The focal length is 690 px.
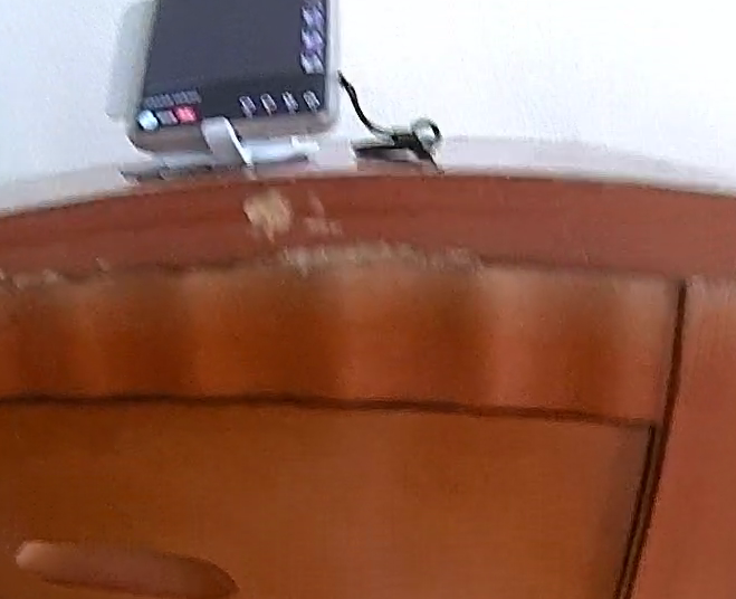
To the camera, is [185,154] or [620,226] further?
[185,154]

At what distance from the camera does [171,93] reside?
0.808 ft

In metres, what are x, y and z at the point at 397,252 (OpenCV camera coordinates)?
(0.007, -0.011, 0.165)

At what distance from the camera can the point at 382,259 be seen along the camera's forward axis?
0.626 ft

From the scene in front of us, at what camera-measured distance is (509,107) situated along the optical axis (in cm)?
54.7

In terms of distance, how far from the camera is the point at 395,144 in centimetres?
26.8

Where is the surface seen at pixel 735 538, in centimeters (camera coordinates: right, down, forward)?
(12.6, 6.6, 19.6)

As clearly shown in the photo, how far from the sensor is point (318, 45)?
0.24 metres

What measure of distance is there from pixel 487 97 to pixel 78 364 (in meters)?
0.43

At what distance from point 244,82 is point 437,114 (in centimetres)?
33.9

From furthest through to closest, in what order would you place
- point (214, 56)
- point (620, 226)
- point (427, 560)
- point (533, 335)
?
point (214, 56) > point (427, 560) > point (533, 335) > point (620, 226)

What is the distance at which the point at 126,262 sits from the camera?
0.17 metres

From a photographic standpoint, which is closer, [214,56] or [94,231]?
[94,231]

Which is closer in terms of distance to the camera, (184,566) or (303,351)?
(303,351)

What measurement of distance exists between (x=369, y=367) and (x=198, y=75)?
130 millimetres

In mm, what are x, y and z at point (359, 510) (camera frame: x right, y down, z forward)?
(-2, 69, 220)

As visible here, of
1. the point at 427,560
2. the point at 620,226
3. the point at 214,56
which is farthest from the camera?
the point at 214,56

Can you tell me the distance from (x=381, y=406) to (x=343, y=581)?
70mm

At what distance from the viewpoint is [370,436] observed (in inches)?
8.31

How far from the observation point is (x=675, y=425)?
0.19 meters

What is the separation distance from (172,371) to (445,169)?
10.7 centimetres

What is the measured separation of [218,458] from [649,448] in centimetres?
14.1

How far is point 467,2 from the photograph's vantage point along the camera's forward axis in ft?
1.74
